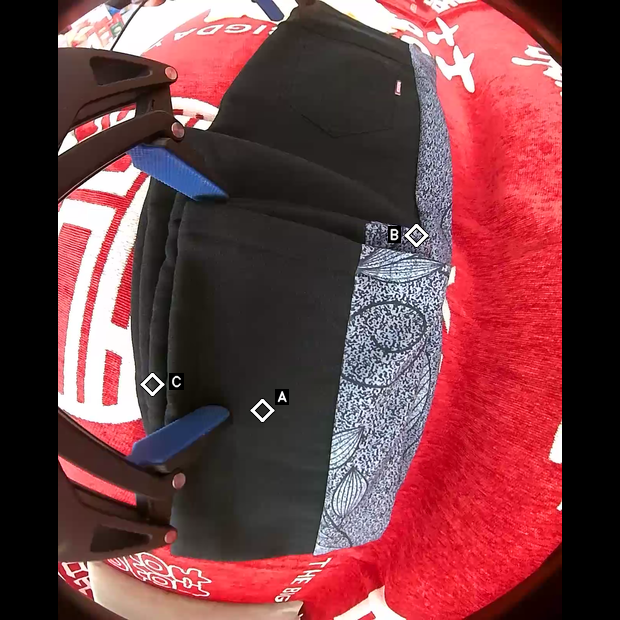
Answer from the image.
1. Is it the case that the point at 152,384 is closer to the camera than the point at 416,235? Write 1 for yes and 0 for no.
1
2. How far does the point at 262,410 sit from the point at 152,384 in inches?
2.1 inches
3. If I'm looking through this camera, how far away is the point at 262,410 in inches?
4.1 inches
